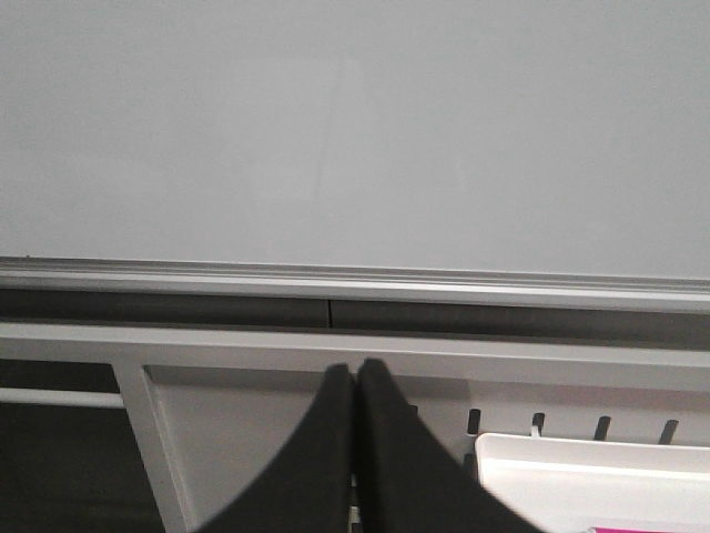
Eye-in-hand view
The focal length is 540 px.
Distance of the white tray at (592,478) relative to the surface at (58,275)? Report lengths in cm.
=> 35.1
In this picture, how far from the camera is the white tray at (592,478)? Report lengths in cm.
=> 35.3
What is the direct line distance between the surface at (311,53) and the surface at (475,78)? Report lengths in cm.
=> 7.5
